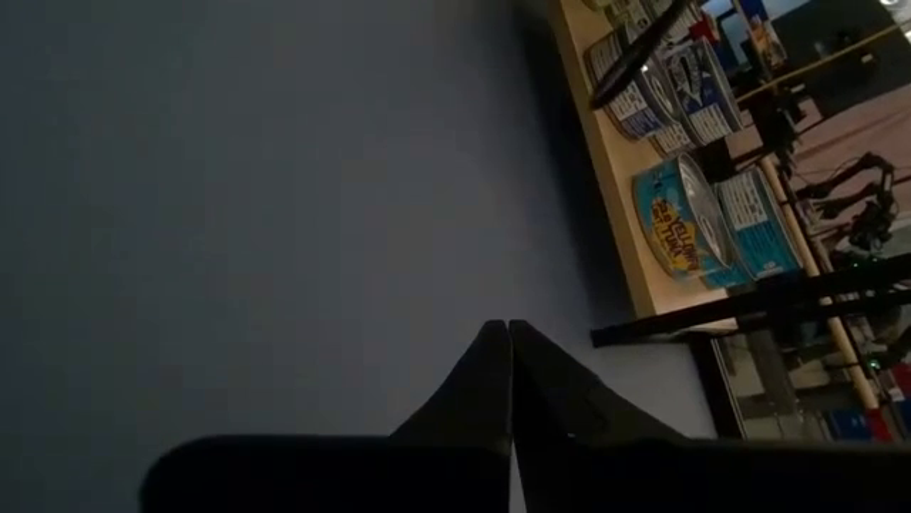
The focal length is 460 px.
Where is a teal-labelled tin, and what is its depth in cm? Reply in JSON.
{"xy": [766, 255], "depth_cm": 34.1}
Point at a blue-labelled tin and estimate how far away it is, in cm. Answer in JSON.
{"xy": [685, 228], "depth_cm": 28.8}
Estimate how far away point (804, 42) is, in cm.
247.9
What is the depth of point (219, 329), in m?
0.14
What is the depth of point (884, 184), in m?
2.62
